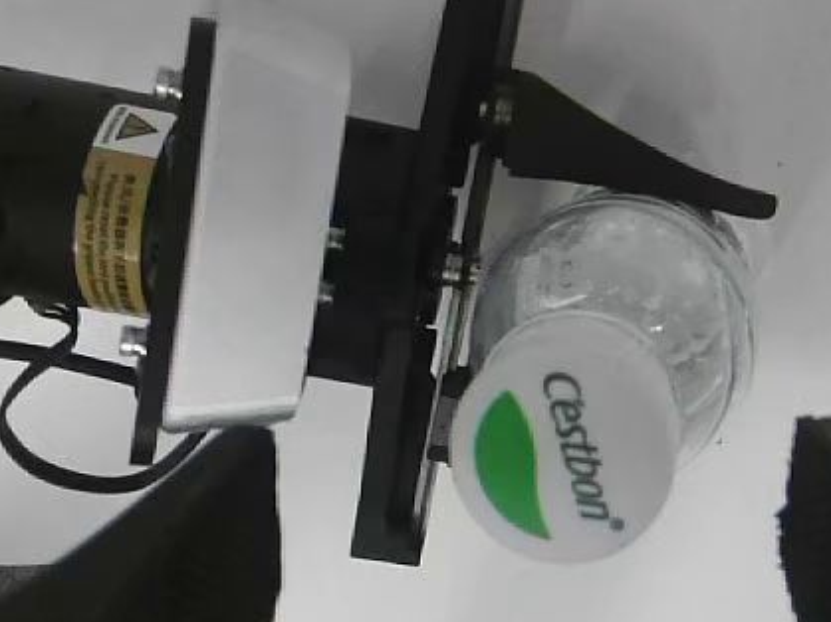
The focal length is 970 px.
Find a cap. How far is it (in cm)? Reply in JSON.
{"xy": [568, 424], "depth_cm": 12.8}
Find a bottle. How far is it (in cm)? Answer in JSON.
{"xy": [611, 345], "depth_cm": 13.2}
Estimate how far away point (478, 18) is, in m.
0.232
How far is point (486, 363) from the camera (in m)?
0.134
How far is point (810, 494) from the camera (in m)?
0.110
